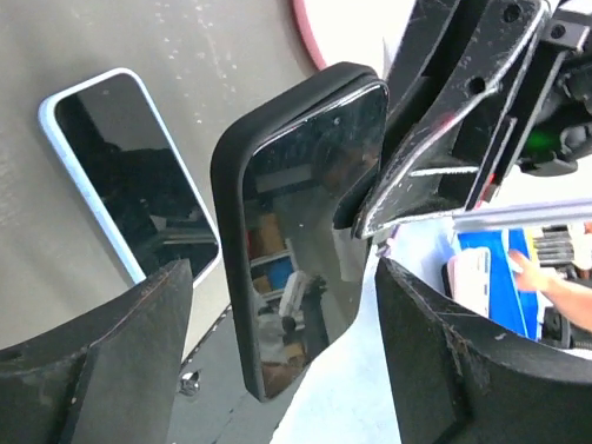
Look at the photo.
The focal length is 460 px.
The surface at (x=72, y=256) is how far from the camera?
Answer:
Maybe 261 millimeters.
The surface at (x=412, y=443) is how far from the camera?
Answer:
Maybe 107 millimeters.
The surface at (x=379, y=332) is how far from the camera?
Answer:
Maybe 582 millimeters.
